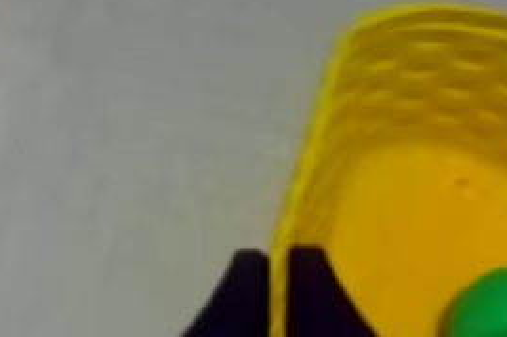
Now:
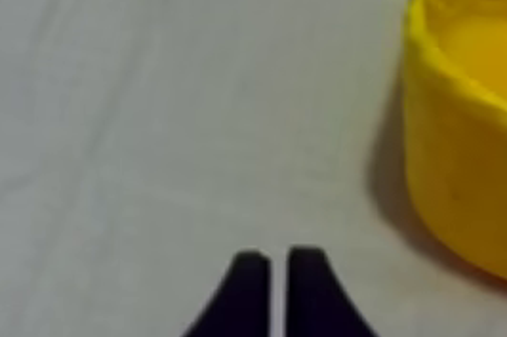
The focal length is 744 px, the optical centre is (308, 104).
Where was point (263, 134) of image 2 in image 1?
[130, 327]
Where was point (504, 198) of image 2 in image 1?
out of view
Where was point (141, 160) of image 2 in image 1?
out of view
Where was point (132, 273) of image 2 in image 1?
out of view
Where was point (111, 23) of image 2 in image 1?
out of view
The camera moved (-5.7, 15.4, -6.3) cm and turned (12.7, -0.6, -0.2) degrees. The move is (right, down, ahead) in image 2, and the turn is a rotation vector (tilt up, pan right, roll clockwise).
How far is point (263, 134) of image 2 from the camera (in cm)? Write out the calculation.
Same point in image 1: (130, 327)
Lens distortion: too large to triangulate
Depth ≈ 35.3 cm
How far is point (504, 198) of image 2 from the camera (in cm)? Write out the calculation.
Same point in image 1: out of view, so can't triangulate
Depth ≈ 26.4 cm
